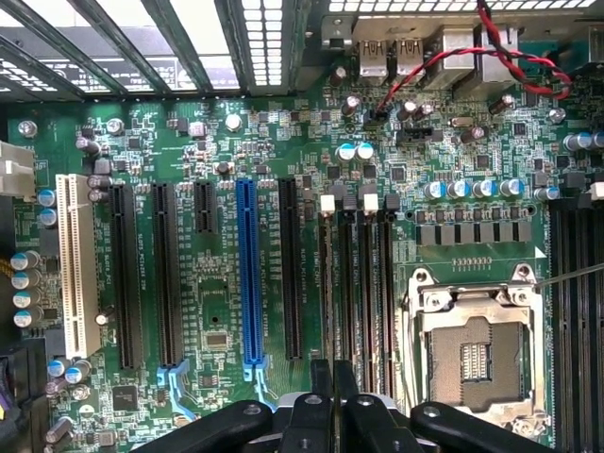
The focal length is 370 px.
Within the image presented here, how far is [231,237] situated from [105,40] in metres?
0.098

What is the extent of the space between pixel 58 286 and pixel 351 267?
0.147 meters

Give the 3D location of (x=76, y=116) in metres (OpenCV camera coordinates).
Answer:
(-0.111, -0.057, 0.182)

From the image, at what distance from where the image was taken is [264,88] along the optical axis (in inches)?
6.98

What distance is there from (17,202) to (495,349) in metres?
0.255

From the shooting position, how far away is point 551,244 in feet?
0.647

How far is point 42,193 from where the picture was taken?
0.175 metres

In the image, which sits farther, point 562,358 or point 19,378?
point 562,358

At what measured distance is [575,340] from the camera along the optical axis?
7.82 inches

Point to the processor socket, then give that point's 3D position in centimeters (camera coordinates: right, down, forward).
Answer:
(472, 354), at (9.1, 6.5, 19.5)

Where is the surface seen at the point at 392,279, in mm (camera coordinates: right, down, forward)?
(47, 25, 190)

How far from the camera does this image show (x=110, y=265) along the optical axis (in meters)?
0.186

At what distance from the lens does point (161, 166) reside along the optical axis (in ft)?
0.609

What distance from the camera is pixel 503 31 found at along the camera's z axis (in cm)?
16.3

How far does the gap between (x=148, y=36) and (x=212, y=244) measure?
0.317ft

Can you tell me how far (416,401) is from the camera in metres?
0.193

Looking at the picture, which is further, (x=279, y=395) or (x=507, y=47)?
(x=279, y=395)
